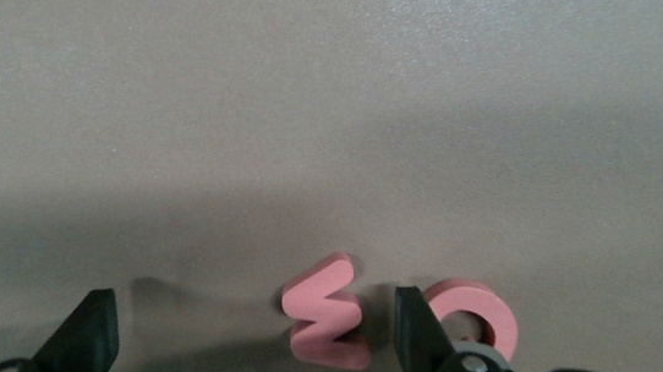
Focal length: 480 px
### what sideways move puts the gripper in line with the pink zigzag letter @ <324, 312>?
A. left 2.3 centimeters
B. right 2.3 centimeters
B

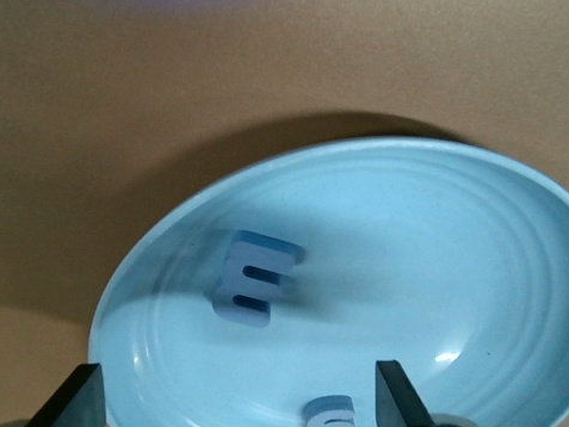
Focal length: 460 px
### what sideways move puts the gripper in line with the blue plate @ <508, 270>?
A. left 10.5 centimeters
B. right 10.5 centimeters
B

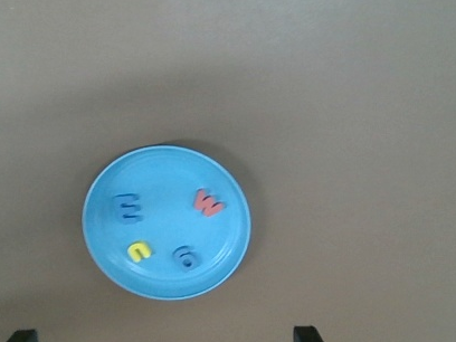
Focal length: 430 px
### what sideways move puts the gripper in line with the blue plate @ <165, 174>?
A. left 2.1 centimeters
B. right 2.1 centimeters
A

